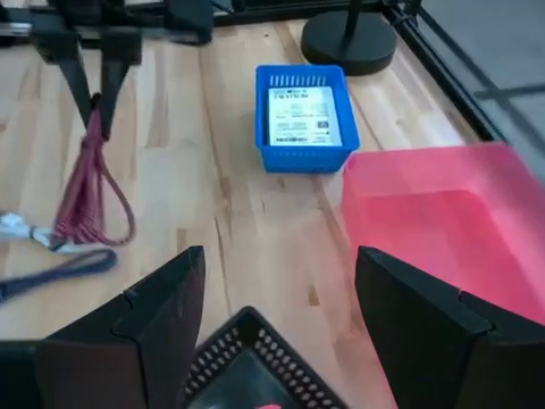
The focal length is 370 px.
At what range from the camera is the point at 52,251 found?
37.6cm

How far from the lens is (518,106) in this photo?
1938 millimetres

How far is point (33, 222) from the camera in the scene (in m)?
0.397

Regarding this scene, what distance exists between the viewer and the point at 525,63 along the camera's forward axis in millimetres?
2170

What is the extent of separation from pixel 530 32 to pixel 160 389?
302.0 centimetres

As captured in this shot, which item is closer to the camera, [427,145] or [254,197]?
[254,197]

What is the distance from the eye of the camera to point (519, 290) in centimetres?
37.6

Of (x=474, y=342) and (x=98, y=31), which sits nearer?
(x=474, y=342)

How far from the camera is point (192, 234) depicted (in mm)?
398

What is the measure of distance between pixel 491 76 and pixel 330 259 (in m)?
2.171

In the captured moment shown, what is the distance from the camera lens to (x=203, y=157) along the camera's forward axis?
46.6 cm

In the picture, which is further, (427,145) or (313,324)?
(427,145)

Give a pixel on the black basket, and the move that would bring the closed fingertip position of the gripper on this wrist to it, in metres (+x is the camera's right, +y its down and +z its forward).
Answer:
(244, 369), offset (-0.029, 0.124, 0.208)

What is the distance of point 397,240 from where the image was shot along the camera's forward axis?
0.406 meters

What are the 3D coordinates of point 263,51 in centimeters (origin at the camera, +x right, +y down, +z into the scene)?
(-1.5, -25.2, 60.9)

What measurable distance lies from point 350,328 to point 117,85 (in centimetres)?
29.1

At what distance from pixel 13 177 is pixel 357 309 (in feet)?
1.398

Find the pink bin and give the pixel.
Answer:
(459,243)

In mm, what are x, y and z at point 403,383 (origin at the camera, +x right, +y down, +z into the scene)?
(29, 40, 84)
